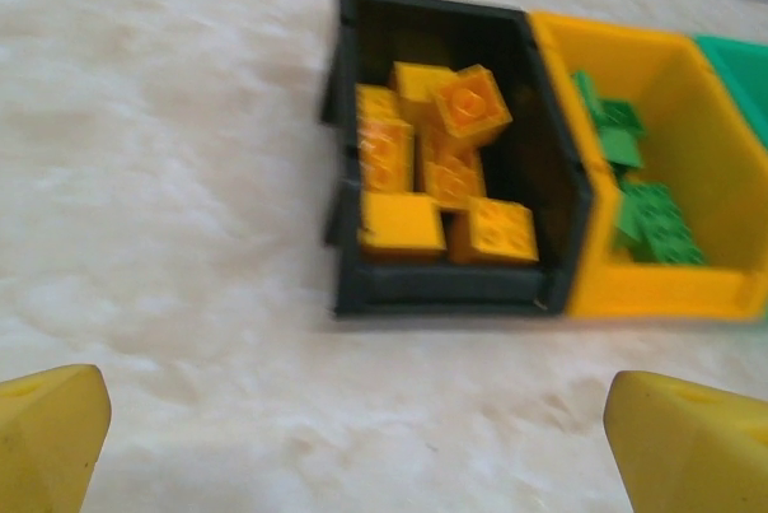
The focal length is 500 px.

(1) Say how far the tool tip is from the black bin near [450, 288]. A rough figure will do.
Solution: ~154 mm
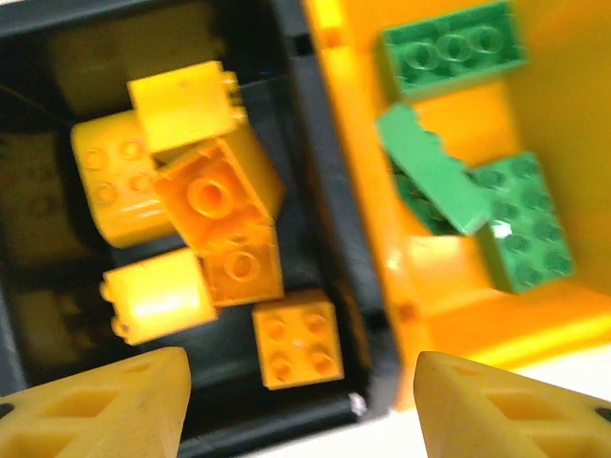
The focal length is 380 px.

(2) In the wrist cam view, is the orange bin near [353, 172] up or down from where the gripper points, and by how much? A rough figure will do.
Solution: 37 mm up
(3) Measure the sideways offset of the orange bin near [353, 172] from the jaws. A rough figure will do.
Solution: 16 mm to the right
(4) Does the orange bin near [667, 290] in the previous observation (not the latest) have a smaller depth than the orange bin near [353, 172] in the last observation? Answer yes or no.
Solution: No
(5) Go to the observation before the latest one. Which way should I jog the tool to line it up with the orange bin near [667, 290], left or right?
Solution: Right
